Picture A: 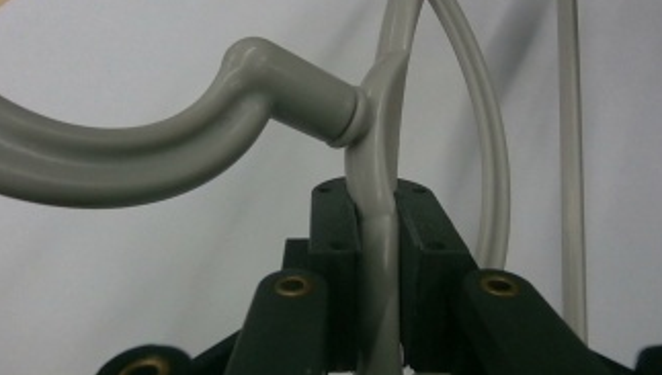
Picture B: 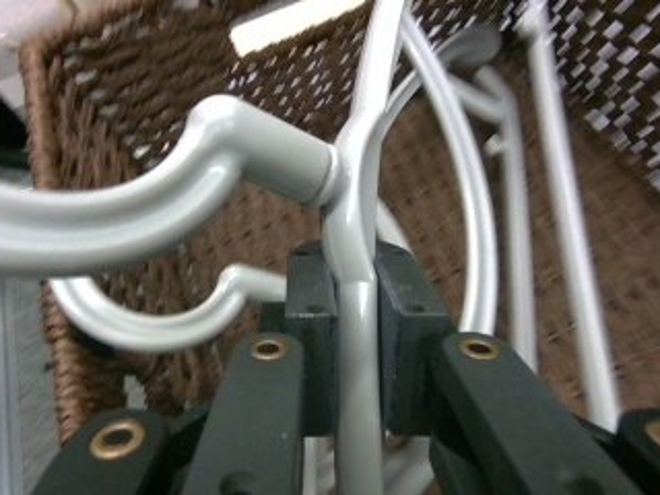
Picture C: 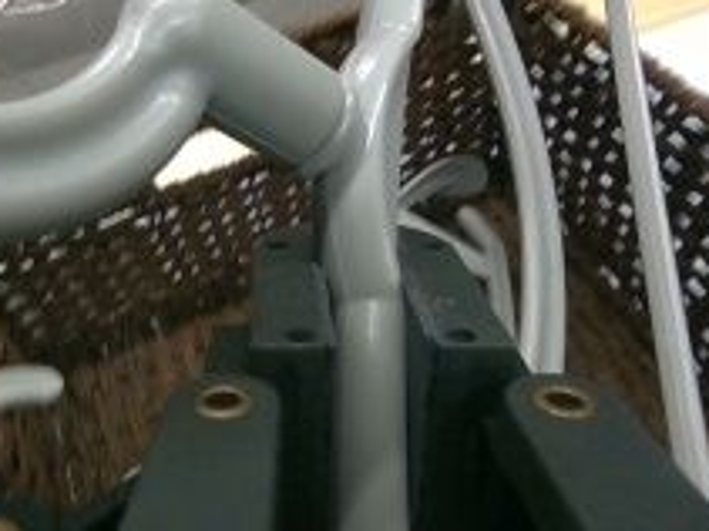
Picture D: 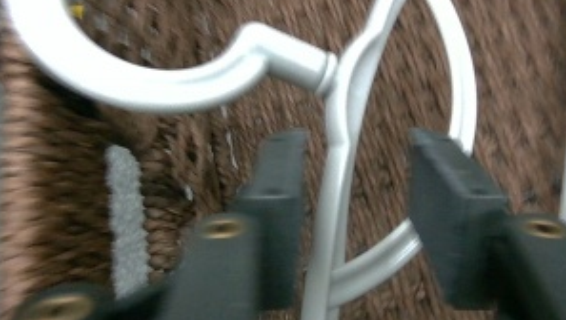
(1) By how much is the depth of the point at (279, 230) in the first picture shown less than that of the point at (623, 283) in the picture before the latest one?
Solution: 99 millimetres
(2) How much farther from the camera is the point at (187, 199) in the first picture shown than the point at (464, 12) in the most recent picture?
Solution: 43 millimetres
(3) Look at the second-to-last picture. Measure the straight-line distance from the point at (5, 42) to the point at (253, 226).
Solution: 1802 millimetres
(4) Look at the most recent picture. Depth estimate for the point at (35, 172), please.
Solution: 88 millimetres
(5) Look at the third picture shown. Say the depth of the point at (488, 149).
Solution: 366 millimetres
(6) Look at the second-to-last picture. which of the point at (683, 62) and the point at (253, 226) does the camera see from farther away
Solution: The point at (683, 62)
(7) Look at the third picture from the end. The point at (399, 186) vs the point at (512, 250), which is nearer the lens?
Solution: The point at (512, 250)
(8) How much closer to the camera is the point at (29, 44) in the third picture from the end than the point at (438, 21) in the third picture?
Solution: 134 millimetres
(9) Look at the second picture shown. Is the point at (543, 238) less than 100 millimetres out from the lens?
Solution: No
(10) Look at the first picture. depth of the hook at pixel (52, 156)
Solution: 59 millimetres
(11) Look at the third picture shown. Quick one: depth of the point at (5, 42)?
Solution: 1810 millimetres
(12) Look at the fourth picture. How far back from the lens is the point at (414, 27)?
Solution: 198 millimetres
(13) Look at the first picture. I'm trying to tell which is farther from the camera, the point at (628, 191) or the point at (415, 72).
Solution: The point at (415, 72)
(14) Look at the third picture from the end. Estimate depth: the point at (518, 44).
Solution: 289 millimetres
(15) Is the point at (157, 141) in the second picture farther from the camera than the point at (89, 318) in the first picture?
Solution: Yes
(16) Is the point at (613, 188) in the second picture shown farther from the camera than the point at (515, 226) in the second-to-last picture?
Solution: No
